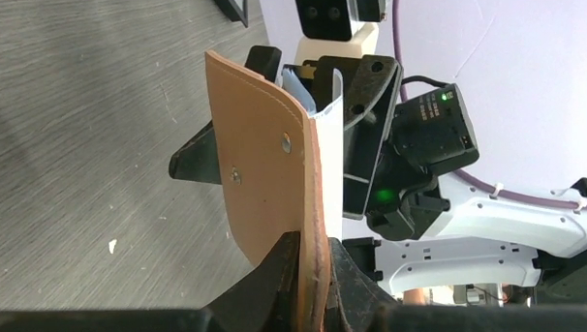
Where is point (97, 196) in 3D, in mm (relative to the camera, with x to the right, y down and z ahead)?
(-132, 21, 288)

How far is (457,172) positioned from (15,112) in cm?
36.3

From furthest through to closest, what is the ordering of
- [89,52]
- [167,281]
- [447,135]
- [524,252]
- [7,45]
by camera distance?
[524,252], [167,281], [447,135], [89,52], [7,45]

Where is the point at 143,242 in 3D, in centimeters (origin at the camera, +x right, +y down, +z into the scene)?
(-11.6, 6.0, 32.8)

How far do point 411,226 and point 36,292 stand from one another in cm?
29.2

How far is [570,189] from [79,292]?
468mm

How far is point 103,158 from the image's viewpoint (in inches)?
11.78

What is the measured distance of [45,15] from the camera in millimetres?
269

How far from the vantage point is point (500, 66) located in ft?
2.30

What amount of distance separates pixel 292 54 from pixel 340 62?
1.617 ft

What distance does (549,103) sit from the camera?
2.339 feet

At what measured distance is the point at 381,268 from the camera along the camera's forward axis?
52.2 cm

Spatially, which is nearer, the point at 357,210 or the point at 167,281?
the point at 357,210

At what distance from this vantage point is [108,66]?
319 mm

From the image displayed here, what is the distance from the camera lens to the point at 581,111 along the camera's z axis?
0.71 m

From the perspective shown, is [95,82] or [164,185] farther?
[164,185]

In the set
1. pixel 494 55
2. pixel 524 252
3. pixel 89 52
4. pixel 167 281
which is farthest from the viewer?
pixel 494 55

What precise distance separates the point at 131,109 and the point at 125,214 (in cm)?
8.4

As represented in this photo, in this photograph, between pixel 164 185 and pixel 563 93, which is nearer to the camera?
pixel 164 185

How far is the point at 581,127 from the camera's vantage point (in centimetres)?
72.2

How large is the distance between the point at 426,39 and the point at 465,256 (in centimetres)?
38.5

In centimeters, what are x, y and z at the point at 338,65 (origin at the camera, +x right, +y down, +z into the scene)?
(3.0, -6.5, 27.5)

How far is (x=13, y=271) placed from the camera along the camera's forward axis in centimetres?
22.1
